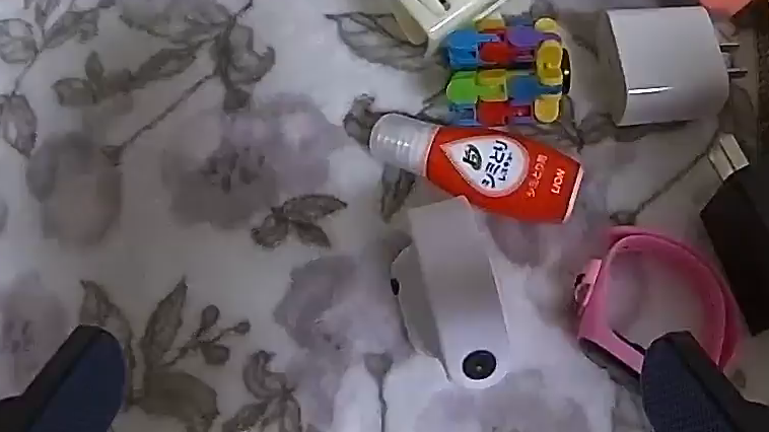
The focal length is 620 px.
In the real scene, the multicoloured block toy at x=509, y=72 and the pink wristband at x=718, y=314 are separated by 4.3 inches, point to point.
Edge to edge, the multicoloured block toy at x=509, y=72 spans 1.6 inches.
